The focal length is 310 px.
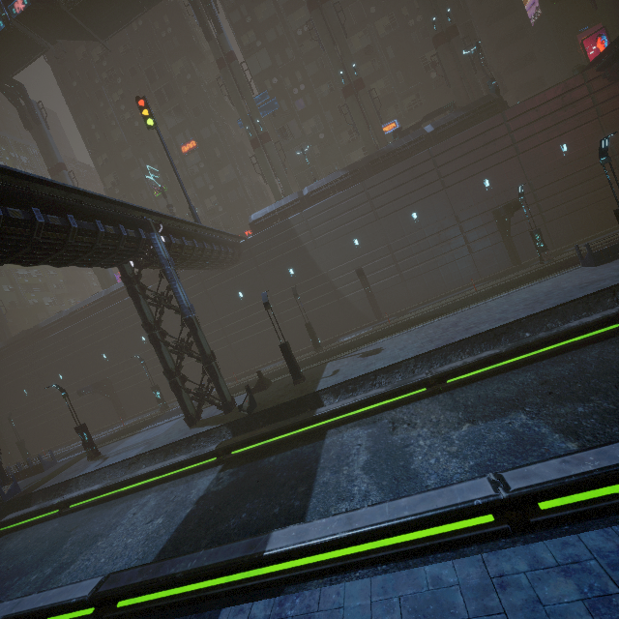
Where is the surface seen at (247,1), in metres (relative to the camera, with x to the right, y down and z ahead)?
(-7.46, -36.83, 37.00)

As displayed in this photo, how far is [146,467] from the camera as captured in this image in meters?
15.7

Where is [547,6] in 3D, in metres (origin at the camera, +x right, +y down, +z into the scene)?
(24.65, -31.35, 32.00)

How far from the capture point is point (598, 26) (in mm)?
31438

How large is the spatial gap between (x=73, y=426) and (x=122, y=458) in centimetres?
2559

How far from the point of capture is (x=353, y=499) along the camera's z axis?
825 cm

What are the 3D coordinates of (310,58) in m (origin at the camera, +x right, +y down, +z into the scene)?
(0.18, -30.38, 37.47)

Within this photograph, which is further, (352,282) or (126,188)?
(126,188)

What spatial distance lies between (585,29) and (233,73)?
3630cm

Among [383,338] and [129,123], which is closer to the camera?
[383,338]

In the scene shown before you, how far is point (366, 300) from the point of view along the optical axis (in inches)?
1132

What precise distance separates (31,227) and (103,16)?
34603mm

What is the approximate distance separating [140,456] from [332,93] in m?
41.7

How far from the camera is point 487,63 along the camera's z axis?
33.1m

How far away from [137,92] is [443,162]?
41817mm

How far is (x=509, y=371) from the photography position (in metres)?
11.4

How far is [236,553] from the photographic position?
7.01 m

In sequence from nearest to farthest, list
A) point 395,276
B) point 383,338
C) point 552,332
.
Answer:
point 552,332 < point 383,338 < point 395,276

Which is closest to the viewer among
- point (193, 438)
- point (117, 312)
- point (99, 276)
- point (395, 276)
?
point (193, 438)

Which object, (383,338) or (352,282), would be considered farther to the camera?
(352,282)

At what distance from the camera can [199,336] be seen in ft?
58.4

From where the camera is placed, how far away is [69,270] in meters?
67.7

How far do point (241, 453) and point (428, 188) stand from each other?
24.9 m
